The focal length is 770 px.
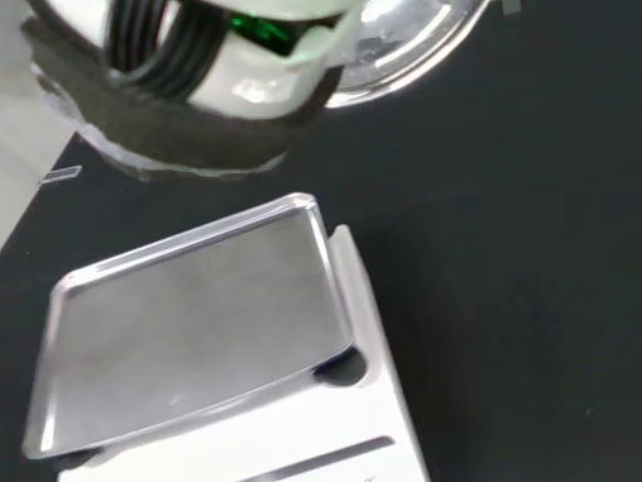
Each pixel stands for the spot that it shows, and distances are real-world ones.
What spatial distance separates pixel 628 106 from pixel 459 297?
22.4 cm

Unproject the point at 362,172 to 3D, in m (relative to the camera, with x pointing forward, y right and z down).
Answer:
(0.639, 0.034, -0.057)

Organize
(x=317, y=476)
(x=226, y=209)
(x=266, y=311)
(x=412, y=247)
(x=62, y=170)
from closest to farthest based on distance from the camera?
(x=317, y=476), (x=266, y=311), (x=412, y=247), (x=226, y=209), (x=62, y=170)

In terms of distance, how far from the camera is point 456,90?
692 millimetres

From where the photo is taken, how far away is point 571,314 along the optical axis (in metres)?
0.46

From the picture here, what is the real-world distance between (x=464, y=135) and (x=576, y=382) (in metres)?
0.27

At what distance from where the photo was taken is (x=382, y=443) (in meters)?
0.38

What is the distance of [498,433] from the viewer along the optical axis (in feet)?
1.36

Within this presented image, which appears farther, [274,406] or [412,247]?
[412,247]

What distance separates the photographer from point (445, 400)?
1.443 ft

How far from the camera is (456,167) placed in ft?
1.98

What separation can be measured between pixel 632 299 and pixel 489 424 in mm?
117

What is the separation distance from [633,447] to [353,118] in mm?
412

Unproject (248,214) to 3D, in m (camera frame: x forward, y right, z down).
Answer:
(0.519, -0.049, -0.018)

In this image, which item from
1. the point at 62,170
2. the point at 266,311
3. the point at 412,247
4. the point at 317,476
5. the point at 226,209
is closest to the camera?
the point at 317,476

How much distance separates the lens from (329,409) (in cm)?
39.5

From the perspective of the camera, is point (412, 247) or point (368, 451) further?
point (412, 247)

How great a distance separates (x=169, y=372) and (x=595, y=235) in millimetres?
282

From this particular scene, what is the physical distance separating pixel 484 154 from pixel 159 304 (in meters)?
0.28

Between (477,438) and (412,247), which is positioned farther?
(412,247)

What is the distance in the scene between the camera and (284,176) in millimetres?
673

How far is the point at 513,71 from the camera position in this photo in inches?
27.03

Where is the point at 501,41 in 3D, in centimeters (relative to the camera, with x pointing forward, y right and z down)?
(73.6, 17.0, -18.9)
